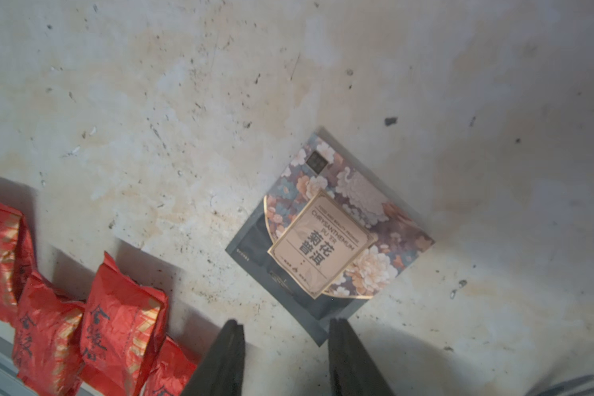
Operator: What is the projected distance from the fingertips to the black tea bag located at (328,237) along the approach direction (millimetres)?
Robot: 56 mm.
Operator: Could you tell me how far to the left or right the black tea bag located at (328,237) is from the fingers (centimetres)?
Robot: Right by 2.2 cm.
